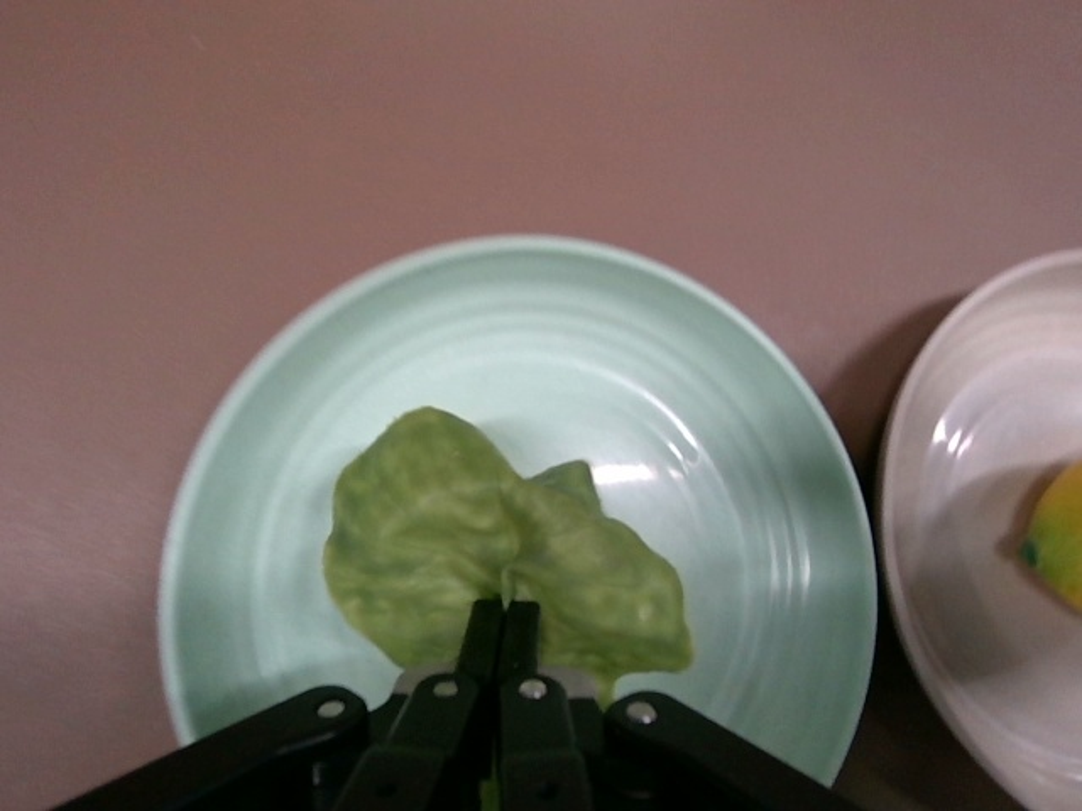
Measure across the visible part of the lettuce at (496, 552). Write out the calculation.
Real span: about 9.0 cm
Edges: (332, 523), (682, 586)
Span in the image = sqrt((682 - 332)^2 + (586 - 523)^2) = 356 px
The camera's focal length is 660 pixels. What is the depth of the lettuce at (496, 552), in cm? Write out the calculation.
Depth = focal length * real span / span in the image = 660 * 9.0 / 356 = 16.7 cm
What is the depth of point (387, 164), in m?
0.214
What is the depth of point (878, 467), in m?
0.223
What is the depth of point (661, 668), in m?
0.164
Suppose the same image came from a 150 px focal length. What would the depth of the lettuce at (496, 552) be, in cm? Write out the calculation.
Depth = focal length * real span / span in the image = 150 * 9.0 / 356 = 3.8 cm
